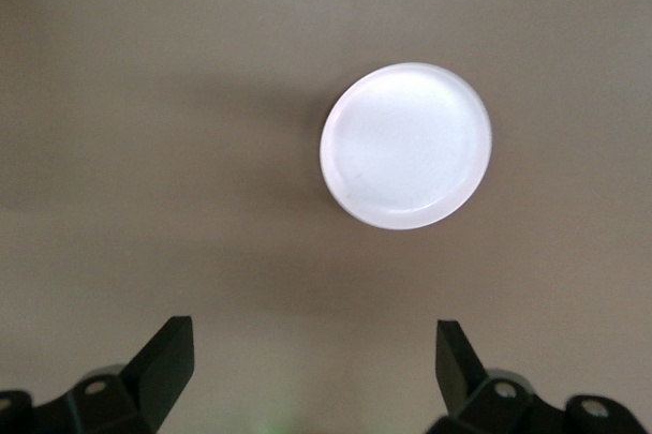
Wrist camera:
Measured at the fingertips, my distance to the pink plate at pixel (404,146) is 32.5 centimetres.
